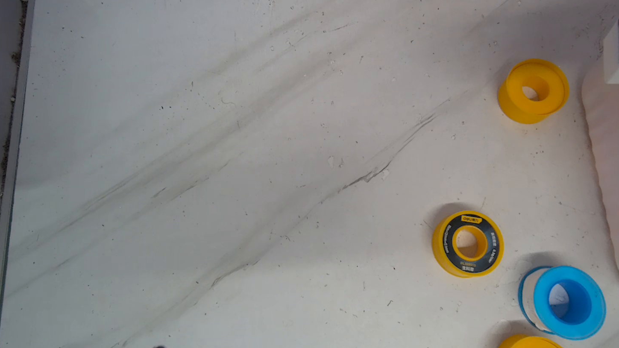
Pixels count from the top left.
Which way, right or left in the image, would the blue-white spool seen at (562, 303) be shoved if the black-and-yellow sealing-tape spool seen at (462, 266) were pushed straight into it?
Right.
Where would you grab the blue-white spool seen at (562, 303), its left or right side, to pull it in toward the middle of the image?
Left.
